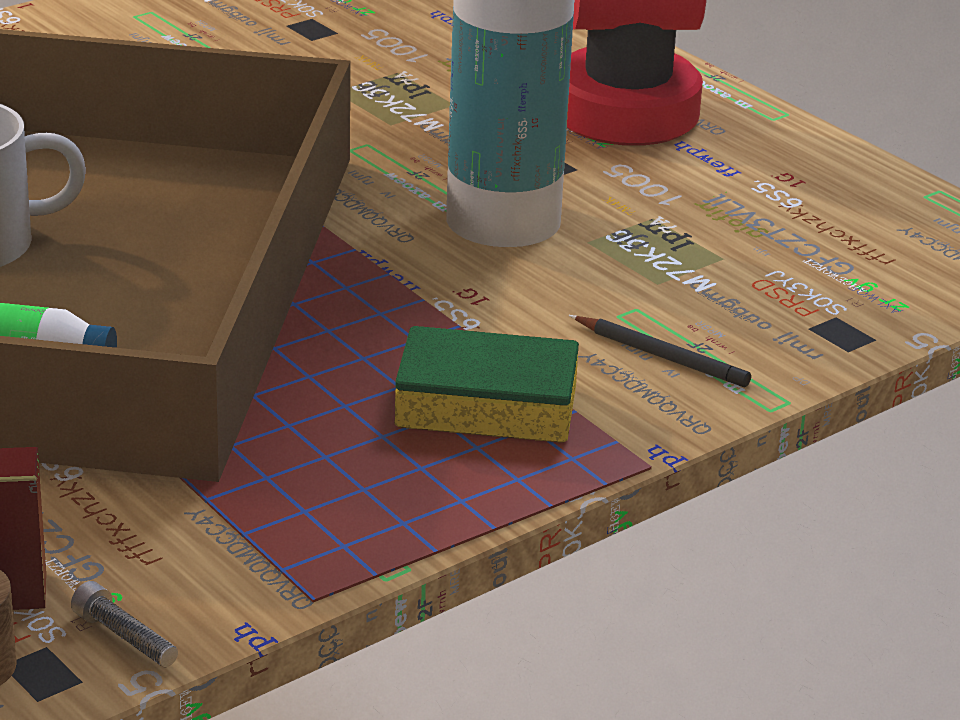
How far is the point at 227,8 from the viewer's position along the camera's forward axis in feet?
6.20

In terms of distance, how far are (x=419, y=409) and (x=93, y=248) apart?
11.39 inches

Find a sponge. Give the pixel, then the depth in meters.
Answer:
(486, 384), 1.364 meters

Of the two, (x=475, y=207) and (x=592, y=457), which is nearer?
(x=592, y=457)

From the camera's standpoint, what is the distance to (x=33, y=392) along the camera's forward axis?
4.308ft

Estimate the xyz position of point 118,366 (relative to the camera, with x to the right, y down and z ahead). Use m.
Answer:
(-0.193, 0.003, 1.297)

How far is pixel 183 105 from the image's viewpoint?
1.65m

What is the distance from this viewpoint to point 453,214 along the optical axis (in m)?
1.58

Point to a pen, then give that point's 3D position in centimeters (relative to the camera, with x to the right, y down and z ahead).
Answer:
(666, 350), at (11.2, -0.6, 145.3)

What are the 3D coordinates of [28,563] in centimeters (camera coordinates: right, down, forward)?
(-22.6, 10.2, 121.1)

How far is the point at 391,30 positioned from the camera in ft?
6.12

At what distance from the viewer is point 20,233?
1522 mm

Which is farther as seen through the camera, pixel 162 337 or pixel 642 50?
pixel 642 50

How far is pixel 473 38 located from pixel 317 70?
0.16 metres

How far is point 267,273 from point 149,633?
288 millimetres

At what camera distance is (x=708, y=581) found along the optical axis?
261.1cm

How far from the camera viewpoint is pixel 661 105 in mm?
1692

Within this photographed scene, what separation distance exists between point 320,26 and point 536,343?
0.55 m
